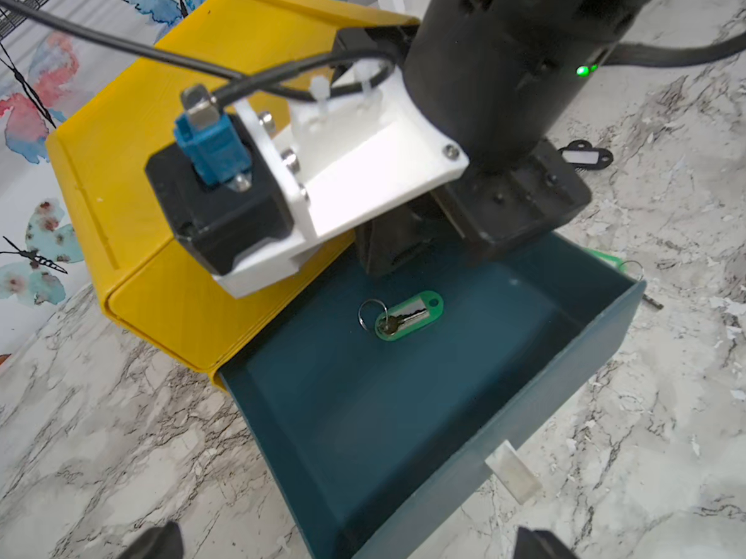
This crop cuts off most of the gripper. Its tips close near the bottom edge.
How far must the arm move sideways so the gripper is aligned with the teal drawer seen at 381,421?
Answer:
right 2.4 cm
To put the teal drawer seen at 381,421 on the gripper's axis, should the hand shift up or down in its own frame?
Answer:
down
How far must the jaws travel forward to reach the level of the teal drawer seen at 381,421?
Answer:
14.3 cm
